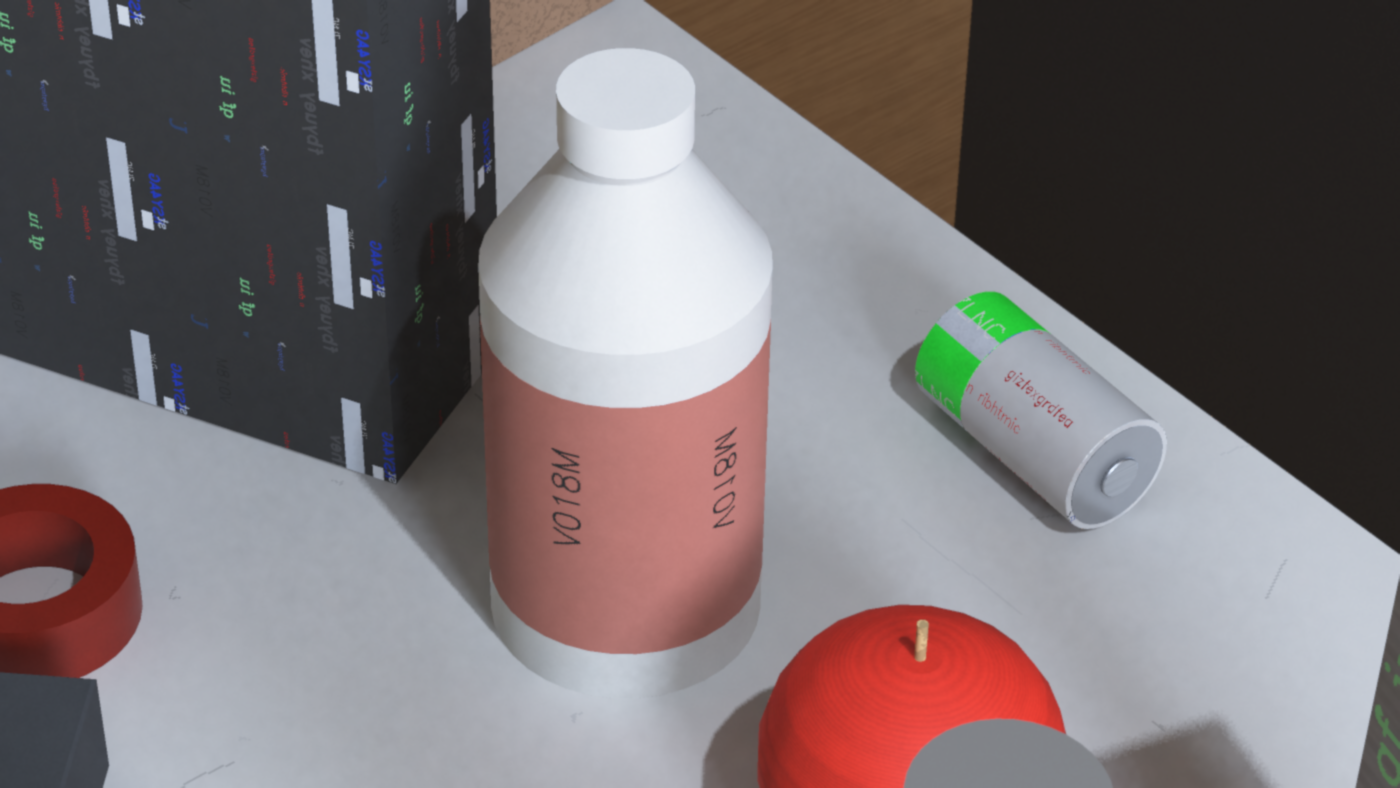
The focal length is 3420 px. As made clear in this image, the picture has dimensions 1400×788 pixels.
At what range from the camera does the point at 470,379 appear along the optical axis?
894 millimetres

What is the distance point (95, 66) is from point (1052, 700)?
276 mm

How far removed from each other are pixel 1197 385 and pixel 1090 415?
43.5 cm

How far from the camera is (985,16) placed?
4.196ft

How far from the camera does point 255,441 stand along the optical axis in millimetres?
880

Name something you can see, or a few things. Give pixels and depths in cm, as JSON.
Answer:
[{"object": "bottle", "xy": [625, 394], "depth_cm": 75.0}]

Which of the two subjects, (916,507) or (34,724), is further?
(916,507)

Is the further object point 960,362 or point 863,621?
point 960,362

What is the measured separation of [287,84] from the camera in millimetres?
797

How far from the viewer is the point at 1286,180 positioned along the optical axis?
46.48 inches

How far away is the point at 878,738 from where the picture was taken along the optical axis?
2.382 feet

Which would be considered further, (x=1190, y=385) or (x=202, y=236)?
(x=1190, y=385)

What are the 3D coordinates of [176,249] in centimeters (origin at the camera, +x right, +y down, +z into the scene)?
(-13.0, -3.6, 84.8)

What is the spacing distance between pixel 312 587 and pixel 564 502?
9.5 cm

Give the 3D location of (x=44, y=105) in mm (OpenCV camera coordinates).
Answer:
(-161, -71, 837)

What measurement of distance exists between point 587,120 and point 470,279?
154 mm

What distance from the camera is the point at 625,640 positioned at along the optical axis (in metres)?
0.801

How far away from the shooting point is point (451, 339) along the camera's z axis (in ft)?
2.868
